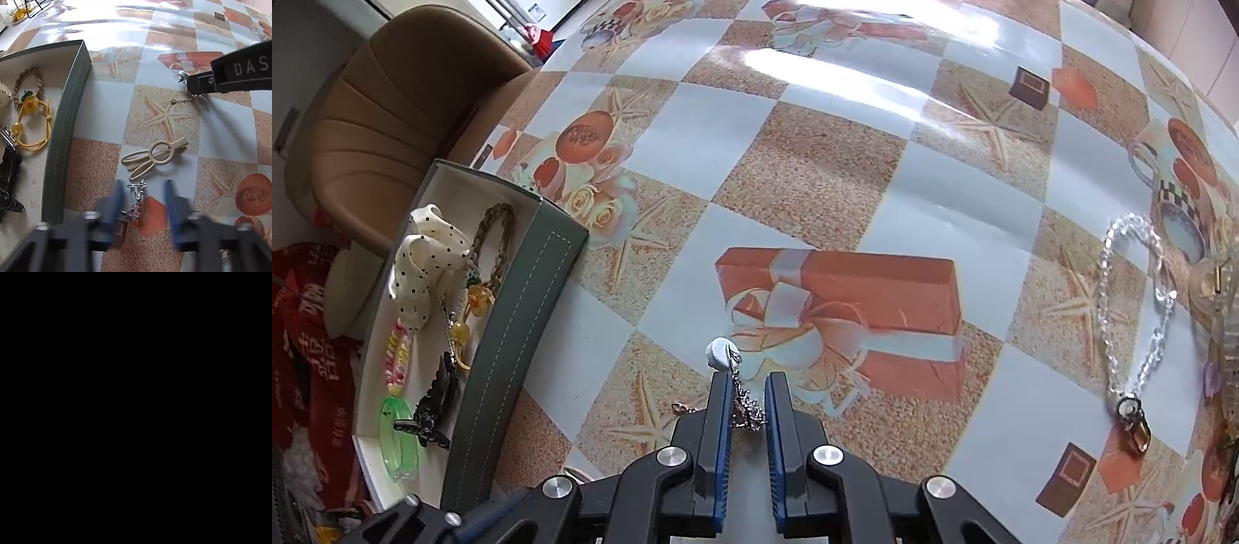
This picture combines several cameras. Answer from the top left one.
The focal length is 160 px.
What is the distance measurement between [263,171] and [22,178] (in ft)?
0.776

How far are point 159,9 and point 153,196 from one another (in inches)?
10.81

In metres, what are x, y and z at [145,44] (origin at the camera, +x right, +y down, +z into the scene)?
(0.010, -0.114, 0.179)

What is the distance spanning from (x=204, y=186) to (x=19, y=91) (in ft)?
0.736

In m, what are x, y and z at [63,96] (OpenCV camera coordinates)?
(-0.057, -0.032, 0.117)

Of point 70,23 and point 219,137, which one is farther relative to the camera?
point 70,23

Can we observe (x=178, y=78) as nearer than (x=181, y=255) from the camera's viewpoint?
No

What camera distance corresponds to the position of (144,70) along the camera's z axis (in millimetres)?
164

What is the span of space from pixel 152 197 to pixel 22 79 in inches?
7.96

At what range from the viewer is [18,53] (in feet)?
0.474

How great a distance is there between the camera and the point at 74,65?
127 mm

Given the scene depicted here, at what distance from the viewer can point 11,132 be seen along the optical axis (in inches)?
5.39

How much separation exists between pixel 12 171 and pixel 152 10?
0.289 meters

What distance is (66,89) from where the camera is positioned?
0.119 meters

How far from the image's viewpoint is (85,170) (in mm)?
131

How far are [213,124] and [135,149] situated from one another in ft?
0.252

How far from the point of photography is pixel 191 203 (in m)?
0.119

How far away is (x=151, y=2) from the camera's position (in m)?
0.218

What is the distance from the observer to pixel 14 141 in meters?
0.131

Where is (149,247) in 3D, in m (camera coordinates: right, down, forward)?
(0.010, 0.089, 0.108)

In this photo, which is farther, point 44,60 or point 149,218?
point 44,60

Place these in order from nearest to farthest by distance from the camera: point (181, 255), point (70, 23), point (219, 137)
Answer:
point (181, 255) < point (219, 137) < point (70, 23)

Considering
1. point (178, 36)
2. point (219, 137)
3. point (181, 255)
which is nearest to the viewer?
point (181, 255)
